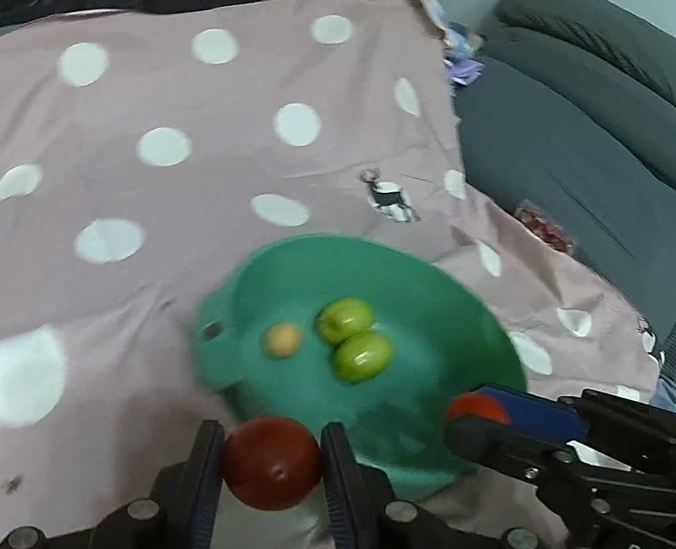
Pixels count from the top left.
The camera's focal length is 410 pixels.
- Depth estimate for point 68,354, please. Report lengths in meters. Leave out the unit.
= 0.216
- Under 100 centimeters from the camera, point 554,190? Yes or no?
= yes
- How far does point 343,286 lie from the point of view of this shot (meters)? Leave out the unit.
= 0.335
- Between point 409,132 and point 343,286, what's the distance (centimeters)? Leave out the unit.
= 39.5
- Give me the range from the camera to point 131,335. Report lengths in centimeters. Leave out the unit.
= 24.2
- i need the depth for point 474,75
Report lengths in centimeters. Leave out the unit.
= 80.1
